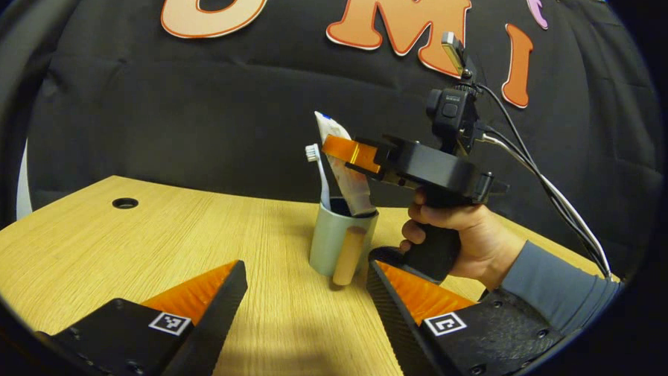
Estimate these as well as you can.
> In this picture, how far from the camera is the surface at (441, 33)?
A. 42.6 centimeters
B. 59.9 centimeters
A
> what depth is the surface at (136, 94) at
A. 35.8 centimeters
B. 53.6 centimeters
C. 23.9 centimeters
A
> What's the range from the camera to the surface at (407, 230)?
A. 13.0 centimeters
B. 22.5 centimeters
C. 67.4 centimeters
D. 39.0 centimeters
B
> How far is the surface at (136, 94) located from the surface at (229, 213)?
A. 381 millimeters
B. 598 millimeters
A
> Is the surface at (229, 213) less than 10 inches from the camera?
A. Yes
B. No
B
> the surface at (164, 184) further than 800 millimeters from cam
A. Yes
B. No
B
